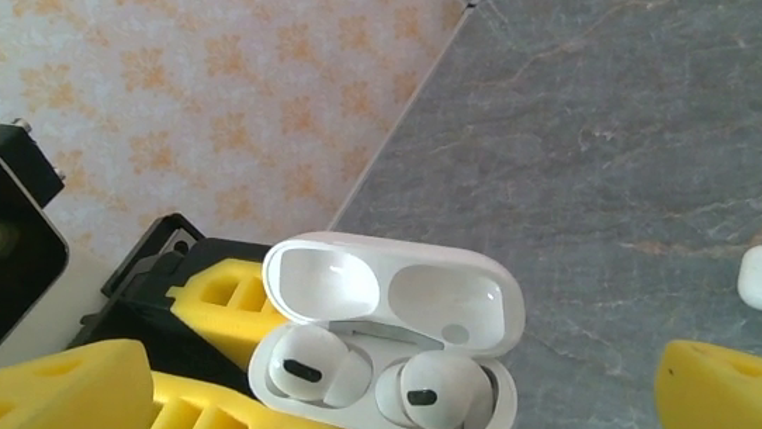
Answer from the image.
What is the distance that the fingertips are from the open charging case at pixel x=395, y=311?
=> Roughly 1.0 inches.
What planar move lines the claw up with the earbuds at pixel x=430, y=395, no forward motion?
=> Right: 0.2 inches; down: 0.6 inches.
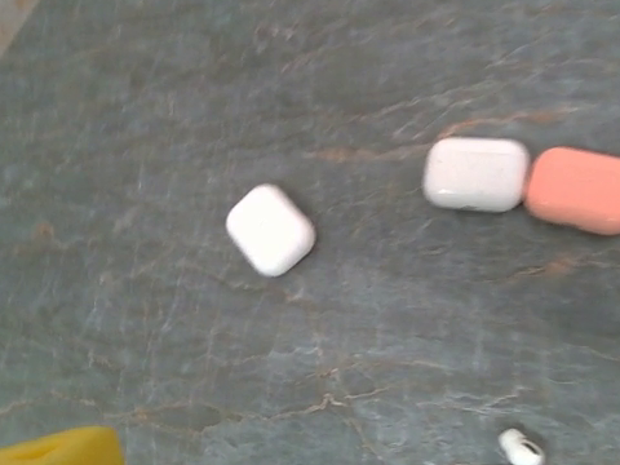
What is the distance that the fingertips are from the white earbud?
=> Roughly 7.0 inches.
